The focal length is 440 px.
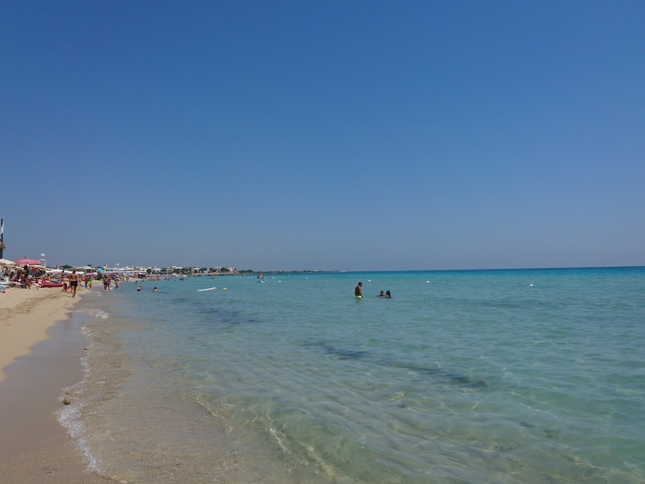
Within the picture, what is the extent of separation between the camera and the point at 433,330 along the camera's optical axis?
14473 millimetres

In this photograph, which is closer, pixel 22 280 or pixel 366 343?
pixel 366 343

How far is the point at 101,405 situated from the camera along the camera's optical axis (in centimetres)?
620

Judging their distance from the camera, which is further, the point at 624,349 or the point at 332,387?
the point at 624,349

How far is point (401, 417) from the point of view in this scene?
6050 mm

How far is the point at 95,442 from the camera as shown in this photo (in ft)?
15.7

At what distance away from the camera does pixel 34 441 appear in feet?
15.5

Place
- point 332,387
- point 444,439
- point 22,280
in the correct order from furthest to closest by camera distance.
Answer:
point 22,280, point 332,387, point 444,439

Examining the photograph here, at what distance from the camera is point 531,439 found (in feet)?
17.4

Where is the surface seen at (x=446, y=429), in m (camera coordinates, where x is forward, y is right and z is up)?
(5.61, 1.60, -2.42)

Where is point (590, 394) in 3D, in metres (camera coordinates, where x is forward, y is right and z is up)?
(7.09, 4.34, -2.46)

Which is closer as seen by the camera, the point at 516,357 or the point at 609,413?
the point at 609,413

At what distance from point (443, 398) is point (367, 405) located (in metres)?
1.30

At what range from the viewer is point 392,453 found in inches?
191

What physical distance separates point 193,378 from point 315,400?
8.54ft

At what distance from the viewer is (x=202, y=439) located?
5.09 meters

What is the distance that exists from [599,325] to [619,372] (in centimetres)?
790

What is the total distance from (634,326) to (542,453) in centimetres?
1270

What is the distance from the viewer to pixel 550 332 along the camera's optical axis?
13.7 meters

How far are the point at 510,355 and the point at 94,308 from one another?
22.8m

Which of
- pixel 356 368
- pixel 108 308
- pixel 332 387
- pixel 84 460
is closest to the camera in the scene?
pixel 84 460

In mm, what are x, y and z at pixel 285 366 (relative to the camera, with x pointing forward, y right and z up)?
(9169, -789, -2628)

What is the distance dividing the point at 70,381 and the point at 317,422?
4816 millimetres
